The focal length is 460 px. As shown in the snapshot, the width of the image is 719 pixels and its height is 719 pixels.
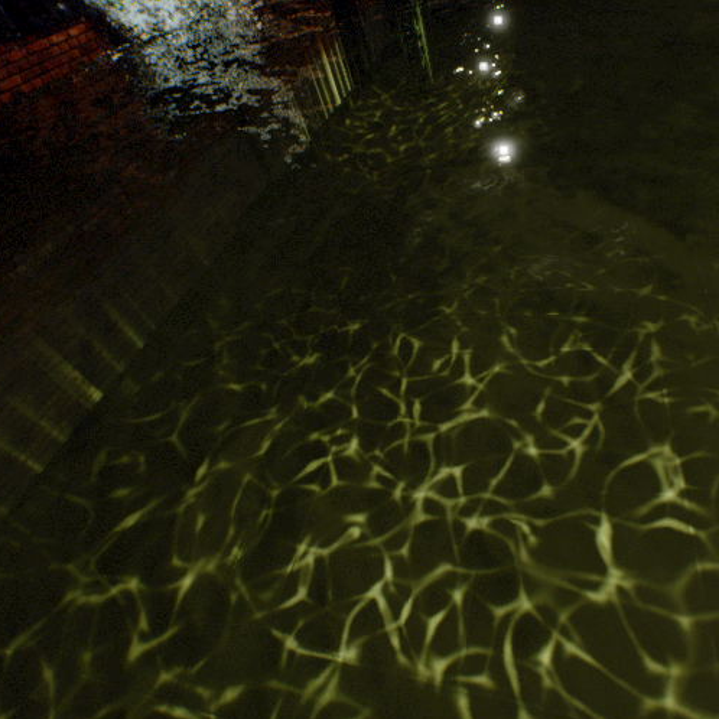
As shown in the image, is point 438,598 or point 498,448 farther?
point 498,448

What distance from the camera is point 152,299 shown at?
7.12 meters

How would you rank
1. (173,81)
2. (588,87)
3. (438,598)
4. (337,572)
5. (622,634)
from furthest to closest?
(588,87)
(173,81)
(337,572)
(438,598)
(622,634)

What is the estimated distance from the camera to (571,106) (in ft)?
31.3

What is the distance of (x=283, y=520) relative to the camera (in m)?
5.32

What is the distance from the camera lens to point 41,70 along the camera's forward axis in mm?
5675

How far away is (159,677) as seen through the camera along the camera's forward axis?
14.7 feet

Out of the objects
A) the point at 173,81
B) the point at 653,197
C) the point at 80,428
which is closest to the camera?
the point at 80,428

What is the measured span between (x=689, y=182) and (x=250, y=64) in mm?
8313

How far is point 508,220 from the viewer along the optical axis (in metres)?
8.31

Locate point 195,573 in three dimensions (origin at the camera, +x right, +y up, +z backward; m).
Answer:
(-1.69, -2.25, -5.09)

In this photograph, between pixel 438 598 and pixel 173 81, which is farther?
pixel 173 81

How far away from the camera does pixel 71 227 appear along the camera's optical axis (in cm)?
602

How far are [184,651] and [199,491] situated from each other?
5.51 ft

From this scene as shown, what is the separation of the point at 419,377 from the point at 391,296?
187cm

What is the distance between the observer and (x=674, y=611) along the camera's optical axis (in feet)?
11.9

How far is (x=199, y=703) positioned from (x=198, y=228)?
650cm

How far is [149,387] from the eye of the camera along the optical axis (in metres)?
6.68

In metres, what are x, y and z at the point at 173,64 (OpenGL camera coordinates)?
(-2.99, 4.84, -7.70)

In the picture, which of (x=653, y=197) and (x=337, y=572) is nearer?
(x=337, y=572)

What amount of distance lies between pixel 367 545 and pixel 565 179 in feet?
25.1

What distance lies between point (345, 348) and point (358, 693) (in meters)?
4.25

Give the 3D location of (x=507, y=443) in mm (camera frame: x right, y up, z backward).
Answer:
(1727, -971, -5234)
